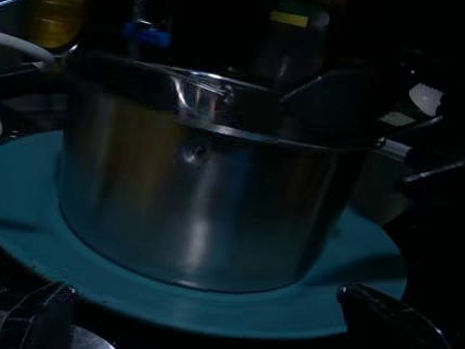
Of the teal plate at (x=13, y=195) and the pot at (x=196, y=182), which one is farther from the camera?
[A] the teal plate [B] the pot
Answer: A
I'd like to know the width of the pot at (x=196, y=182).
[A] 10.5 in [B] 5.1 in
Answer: B
